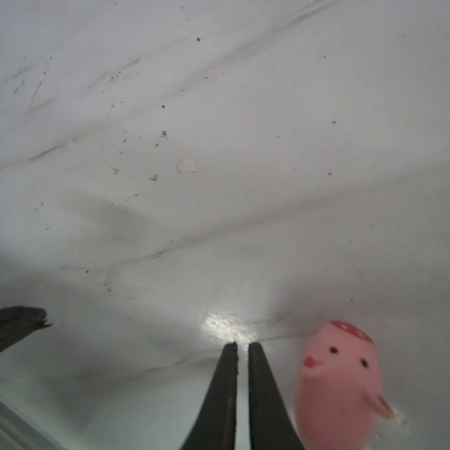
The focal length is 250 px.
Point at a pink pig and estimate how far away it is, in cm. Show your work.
Pixel: (350, 375)
Edges: (295, 400), (380, 375)
Span in pixels = sqrt((380 - 295)**2 + (400 - 375)**2) = 89 px
Physical span ~ 3.6 cm
Depth = focal length * physical span / span in pixels = 250 * 3.6 / 89 = 10.1 cm
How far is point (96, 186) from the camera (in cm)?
16.5
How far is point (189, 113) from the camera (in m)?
0.149
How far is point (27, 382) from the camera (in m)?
0.169
